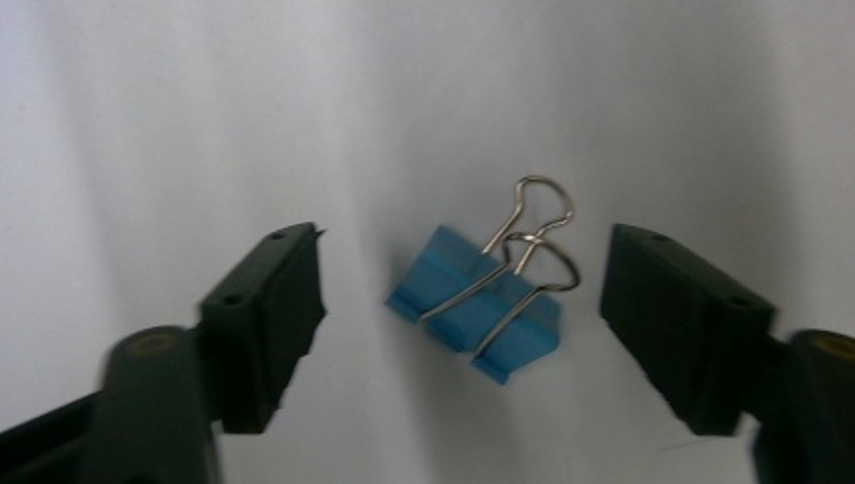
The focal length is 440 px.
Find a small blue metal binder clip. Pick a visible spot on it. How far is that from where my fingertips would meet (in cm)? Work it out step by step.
Where the fingertips would meet: pixel (461, 267), depth ~ 11.2 cm
Small blue metal binder clip: pixel (489, 313), depth ~ 11.6 cm
Ahead = object depth - fingertip depth = 11.6 - 11.2 = 0.4 cm
Right of the fingertips ~ 0.8 cm
Down from the fingertips ~ 1.2 cm
Total distance = sqrt(ahead**2 + right**2 + down**2) = sqrt(0.4**2 + 0.8**2 + 1.2**2) = 1.5 cm
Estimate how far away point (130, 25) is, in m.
0.130
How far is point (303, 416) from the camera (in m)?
0.139
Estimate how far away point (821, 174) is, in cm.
12.4
